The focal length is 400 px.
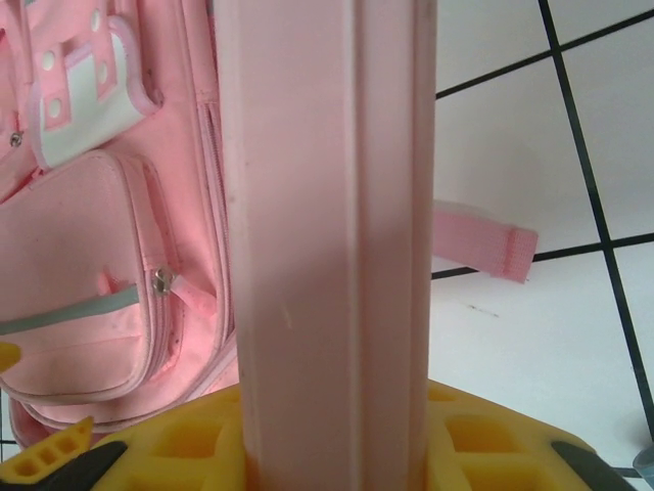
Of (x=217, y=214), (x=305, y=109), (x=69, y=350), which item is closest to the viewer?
(x=305, y=109)

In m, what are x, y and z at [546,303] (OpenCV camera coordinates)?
(0.107, 0.026, 0.196)

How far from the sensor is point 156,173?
0.234 m

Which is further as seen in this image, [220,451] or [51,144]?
[51,144]

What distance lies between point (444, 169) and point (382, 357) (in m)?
0.188

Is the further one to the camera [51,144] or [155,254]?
[51,144]

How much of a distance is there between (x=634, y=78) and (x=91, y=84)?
0.960 ft

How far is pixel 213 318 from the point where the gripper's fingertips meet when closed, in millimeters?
155

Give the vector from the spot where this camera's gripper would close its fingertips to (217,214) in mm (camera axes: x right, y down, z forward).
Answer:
(-62, -54, 127)

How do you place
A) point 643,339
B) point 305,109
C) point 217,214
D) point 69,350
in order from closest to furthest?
point 305,109
point 643,339
point 217,214
point 69,350

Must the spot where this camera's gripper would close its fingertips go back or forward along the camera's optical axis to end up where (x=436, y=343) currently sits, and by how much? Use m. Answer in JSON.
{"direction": "forward", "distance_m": 0.128}

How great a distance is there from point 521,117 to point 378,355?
19.6 centimetres

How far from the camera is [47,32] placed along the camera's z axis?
0.917 ft

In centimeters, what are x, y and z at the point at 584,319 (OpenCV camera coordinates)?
(12.1, 3.3, 18.8)

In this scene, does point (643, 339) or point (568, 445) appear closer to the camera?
point (568, 445)

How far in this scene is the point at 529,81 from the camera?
206mm

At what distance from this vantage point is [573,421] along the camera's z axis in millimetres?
187

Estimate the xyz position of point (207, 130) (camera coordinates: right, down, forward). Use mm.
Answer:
(-64, -64, 217)

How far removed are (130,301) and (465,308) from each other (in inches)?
7.44

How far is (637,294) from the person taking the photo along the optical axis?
179 mm

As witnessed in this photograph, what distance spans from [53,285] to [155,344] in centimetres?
10.6

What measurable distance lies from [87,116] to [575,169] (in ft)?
0.906

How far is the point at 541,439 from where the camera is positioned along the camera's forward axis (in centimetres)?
6.2

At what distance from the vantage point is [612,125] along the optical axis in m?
0.187

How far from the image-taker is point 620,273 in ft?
0.598

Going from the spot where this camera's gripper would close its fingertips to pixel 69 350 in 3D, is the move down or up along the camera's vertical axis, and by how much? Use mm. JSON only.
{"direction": "down", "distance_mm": 32}

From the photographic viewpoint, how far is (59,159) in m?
0.267
